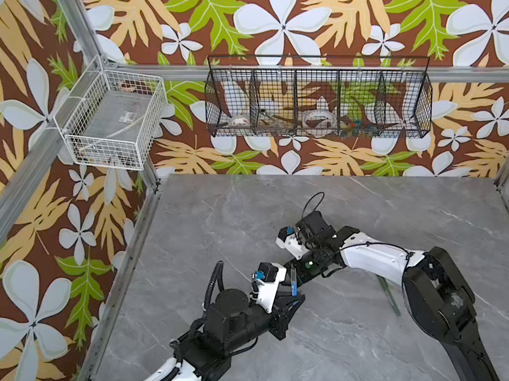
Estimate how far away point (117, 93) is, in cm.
95.2
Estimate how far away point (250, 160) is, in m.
1.22
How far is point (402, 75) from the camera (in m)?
0.94
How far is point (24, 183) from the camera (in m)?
0.66
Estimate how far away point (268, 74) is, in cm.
93.5
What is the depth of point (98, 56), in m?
0.89
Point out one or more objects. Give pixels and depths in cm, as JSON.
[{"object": "green pen", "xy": [393, 302], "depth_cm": 94.9}, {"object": "black wire basket", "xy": [346, 98], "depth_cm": 99.5}]
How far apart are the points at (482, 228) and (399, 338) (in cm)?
46.1
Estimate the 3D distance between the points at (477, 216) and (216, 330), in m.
0.90
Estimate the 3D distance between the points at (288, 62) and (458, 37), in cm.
42.5
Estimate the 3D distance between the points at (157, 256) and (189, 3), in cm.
65.9
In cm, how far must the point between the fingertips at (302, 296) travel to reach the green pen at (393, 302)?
28.7
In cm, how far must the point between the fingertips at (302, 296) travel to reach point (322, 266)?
10.3
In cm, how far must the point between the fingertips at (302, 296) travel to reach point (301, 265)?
11.8
